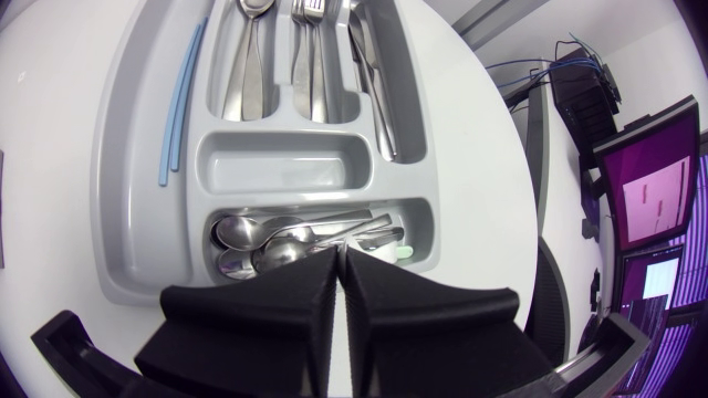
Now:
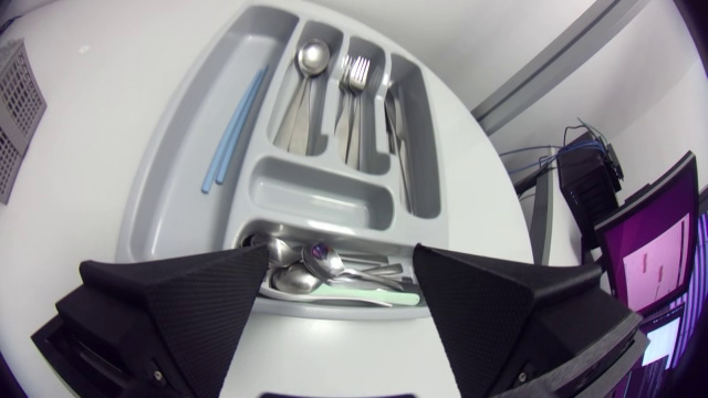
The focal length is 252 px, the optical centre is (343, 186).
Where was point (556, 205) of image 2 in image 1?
[552, 121]
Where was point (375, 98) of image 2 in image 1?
[336, 26]
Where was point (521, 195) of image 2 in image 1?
[513, 108]
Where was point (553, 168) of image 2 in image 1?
[546, 83]
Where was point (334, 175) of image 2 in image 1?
[296, 133]
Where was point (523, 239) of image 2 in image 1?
[520, 161]
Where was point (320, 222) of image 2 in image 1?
[288, 194]
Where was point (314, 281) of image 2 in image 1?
[295, 253]
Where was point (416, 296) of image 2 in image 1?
[409, 248]
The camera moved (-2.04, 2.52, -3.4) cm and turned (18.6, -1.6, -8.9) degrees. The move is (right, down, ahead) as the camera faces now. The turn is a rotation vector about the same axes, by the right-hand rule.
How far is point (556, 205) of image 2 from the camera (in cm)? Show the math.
In image 1: (552, 121)
Lens distortion: too large to triangulate
Depth ≈ 55.5 cm
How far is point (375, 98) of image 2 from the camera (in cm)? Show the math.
In image 1: (336, 26)
Lens distortion: too large to triangulate
Depth ≈ 31.2 cm
